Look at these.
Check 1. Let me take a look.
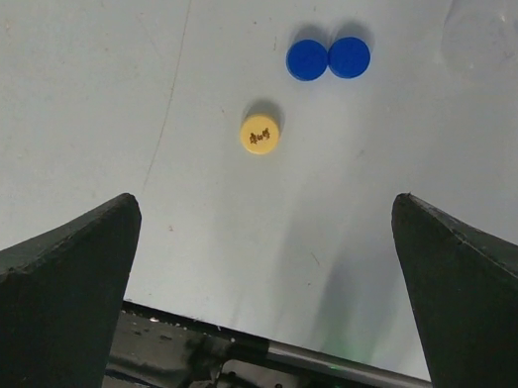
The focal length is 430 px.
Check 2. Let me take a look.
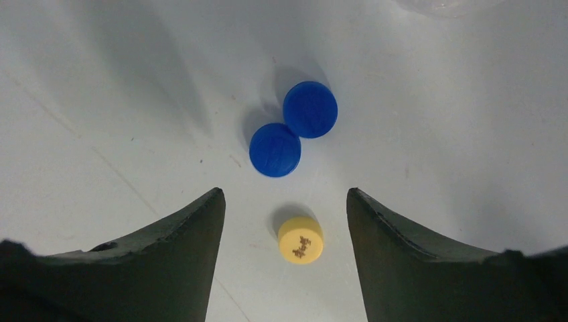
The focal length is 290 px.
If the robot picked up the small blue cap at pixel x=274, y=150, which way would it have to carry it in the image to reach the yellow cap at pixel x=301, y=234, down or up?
down
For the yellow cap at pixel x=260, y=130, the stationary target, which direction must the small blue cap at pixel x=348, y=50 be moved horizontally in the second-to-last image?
left
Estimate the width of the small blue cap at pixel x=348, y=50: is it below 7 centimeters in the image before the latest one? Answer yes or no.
yes
